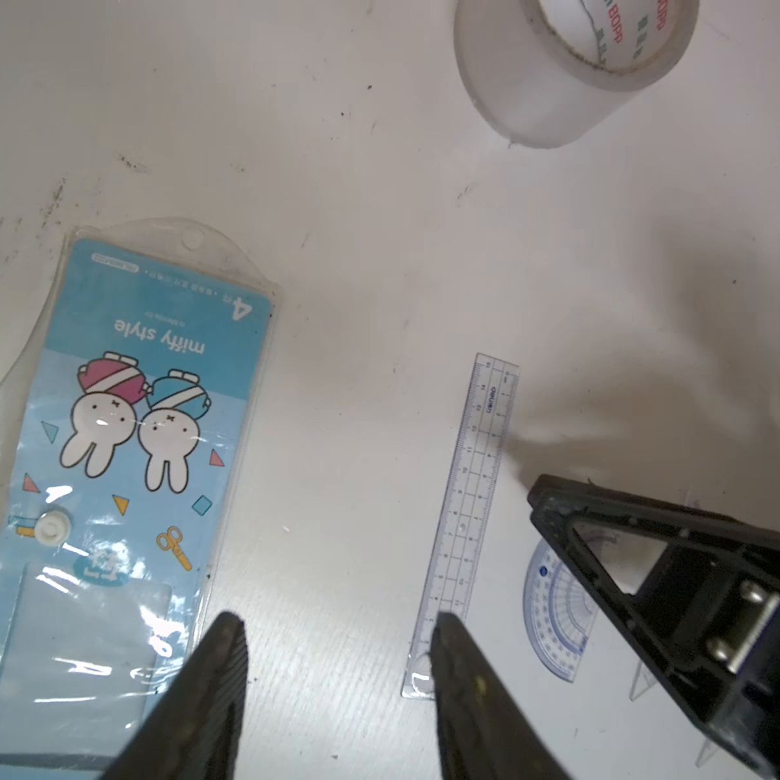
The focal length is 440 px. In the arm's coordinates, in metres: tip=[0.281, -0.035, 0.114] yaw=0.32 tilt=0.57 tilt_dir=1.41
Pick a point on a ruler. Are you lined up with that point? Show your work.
Ruler: at (467, 521)
Spot straight below the gripper: (273, 514)
Error right in the image ≈ 0.097 m
Error up in the image ≈ -0.009 m
Image right, in the arm's axes = (cos(yaw), sin(yaw)) = (cos(0.32), sin(0.32)) = (0.949, 0.315)
Image up, in the arm's axes = (-sin(yaw), cos(yaw)) = (-0.315, 0.949)
Move = error right × image right + error up × image up = 0.097 × (0.949, 0.315) + (-0.009) × (-0.315, 0.949) = (0.095, 0.022) m
New position = tip + move = (0.281, -0.035) + (0.095, 0.022) = (0.376, -0.013) m
Length of the move = √(0.095² + 0.022²) = 0.098 m
Lined up (within 0.02 m)? 0.098 ≥ 0.02, so no
